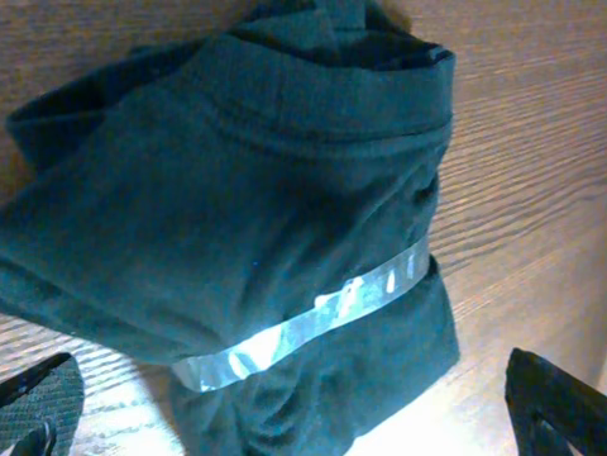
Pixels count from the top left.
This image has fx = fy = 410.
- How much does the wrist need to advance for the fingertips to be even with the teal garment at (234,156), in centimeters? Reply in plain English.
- The approach depth from the fingertips to the teal garment at (234,156) is about 2.3 centimeters.
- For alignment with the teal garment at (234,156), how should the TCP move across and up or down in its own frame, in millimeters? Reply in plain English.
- Aligning the claw with the teal garment at (234,156) in the end effector's frame takes 10 millimeters to the left and 46 millimeters up.
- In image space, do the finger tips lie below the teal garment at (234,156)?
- Yes.
